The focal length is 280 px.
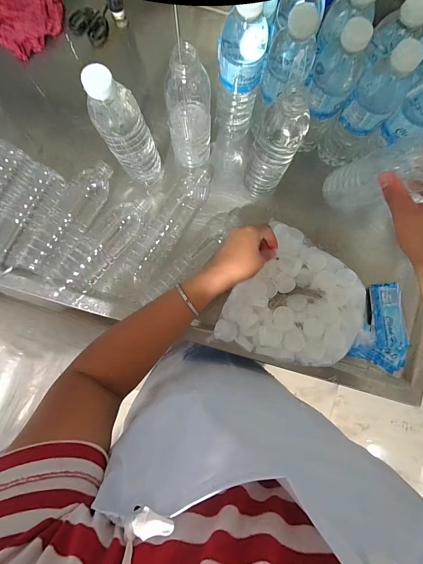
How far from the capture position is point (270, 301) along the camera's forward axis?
484 mm

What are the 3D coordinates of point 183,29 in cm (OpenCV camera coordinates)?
(-5.4, -50.0, 56.8)

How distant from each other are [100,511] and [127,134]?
0.39 metres

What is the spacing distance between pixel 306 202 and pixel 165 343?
357 mm

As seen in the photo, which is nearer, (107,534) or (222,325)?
(107,534)

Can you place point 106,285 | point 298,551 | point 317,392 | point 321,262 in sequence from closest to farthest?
point 298,551
point 321,262
point 106,285
point 317,392

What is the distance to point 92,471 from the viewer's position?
20.8 cm

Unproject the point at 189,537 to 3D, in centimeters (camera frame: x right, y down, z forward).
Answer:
(-1.2, 14.3, 15.6)

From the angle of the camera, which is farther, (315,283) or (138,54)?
(138,54)

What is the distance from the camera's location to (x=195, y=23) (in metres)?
0.57

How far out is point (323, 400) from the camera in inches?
52.14

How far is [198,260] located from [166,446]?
11.68 inches

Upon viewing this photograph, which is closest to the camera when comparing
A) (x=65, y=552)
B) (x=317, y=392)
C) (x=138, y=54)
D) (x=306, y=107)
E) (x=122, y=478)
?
(x=65, y=552)

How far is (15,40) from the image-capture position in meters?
0.52

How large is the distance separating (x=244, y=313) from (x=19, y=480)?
32.3 centimetres

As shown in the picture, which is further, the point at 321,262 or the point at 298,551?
the point at 321,262

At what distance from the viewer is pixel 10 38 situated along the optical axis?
0.53m

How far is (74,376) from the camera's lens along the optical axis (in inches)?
12.66

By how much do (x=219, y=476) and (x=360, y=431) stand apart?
142.9cm

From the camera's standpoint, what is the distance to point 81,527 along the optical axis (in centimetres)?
15.6

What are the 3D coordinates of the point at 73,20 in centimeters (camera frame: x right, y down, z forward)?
(-25.1, -47.6, 52.7)

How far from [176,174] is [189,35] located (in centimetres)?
30.6

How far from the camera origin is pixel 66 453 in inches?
8.41
